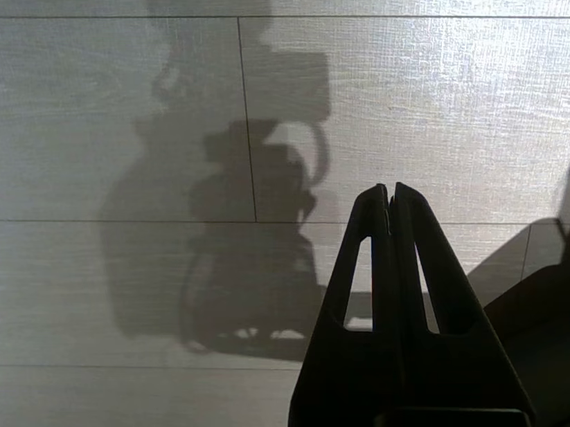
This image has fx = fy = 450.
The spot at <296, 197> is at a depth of 0.453 metres.
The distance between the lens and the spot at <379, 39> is 0.381 metres.
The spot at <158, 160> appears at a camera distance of 0.460 metres.
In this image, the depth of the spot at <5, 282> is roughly 0.555 metres.
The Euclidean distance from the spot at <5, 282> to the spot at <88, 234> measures 0.129 metres.
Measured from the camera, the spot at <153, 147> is 0.456 metres away.
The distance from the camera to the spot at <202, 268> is 0.503 metres.
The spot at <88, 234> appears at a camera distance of 0.509 metres.
